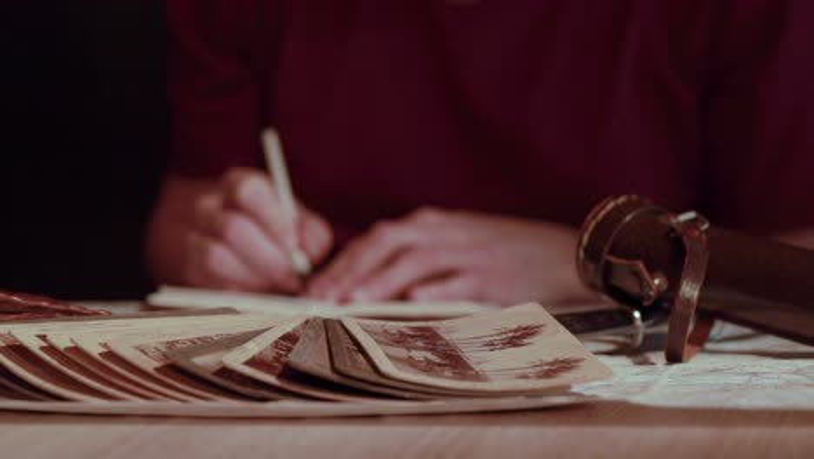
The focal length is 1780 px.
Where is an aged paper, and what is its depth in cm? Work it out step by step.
Location: (479, 350)
Endpoints: (350, 332), (607, 371)
Size in pixels = √((607 - 350)² + (371 - 332)²) = 260 px
True size ≈ 12.2 cm
Depth = focal length × true size / size in pixels = 1780 × 12.2 / 260 = 83.5 cm
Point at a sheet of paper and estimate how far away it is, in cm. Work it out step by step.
Location: (310, 305)
Endpoints: (150, 298), (494, 308)
Size in pixels = √((494 - 150)² + (308 - 298)²) = 344 px
True size ≈ 20.5 cm
Depth = focal length × true size / size in pixels = 1780 × 20.5 / 344 = 106.1 cm
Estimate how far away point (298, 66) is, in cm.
150.4
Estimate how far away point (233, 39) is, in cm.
159.3
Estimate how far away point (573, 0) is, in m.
1.424
